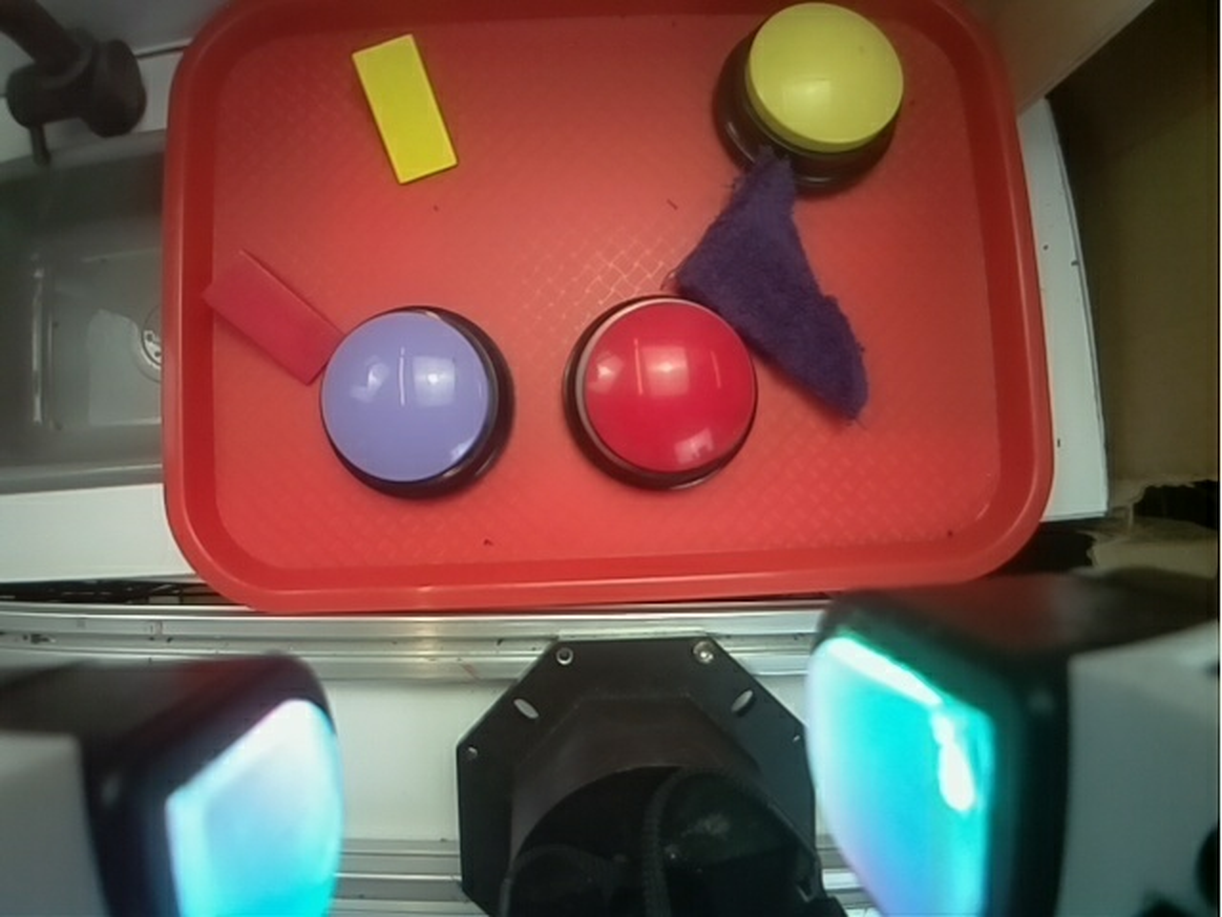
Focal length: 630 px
Looking from the bottom of the picture upward, is the small yellow wedge block located at (x=401, y=107) seen later than the red button located at (x=663, y=386)? Answer: yes
Suppose the red wedge and the red button located at (x=663, y=386) swapped positions. From the camera's view, which side of the red button located at (x=663, y=386) would the red wedge sit on, right or left? Answer: right
Which way should a wrist camera swing, left or right, to re-center its view from the red wedge to the red button located at (x=663, y=386)? Answer: right
Turning the picture a quarter turn clockwise, is the small yellow wedge block located at (x=401, y=107) then below or above the yellow button located at (x=823, y=79)? Answer: above
Taking image rows numbered from the bottom, is the row of the small yellow wedge block located at (x=401, y=107) minus the row of the red wedge positive or negative? Answer: positive
